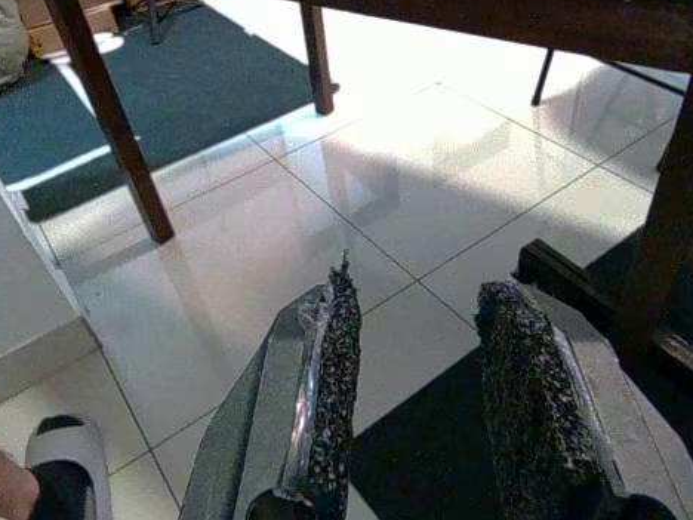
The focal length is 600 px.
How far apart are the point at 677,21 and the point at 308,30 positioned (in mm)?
1060

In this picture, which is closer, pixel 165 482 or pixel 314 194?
pixel 165 482

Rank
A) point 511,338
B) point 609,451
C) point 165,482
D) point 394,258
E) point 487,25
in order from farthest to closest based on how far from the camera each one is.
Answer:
point 394,258
point 165,482
point 487,25
point 511,338
point 609,451

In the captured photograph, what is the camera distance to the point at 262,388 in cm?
8.0

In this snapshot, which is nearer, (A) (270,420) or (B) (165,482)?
(A) (270,420)

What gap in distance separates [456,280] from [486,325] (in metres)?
0.98

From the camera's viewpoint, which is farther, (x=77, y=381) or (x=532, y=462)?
(x=77, y=381)

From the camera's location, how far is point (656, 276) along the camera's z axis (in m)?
0.56

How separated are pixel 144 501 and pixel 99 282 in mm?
474

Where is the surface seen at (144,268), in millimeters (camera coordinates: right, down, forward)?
(-397, 18, 1196)

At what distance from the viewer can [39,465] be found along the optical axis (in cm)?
83.4

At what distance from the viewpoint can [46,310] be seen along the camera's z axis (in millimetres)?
986

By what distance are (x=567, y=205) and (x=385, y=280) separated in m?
0.40

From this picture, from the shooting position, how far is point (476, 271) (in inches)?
42.45

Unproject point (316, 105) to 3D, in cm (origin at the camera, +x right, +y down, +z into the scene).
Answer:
(-7.3, -39.0, 150.5)

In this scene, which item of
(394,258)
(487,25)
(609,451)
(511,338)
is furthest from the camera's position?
(394,258)

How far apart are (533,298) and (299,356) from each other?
0.04 meters

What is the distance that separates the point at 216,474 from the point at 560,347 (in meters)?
0.05

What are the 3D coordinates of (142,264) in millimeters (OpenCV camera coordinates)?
(-403, 9, 1206)

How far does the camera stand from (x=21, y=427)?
984mm

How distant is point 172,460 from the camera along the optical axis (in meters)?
0.91

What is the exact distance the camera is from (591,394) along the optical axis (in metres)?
0.07

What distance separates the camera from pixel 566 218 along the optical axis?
1138 mm
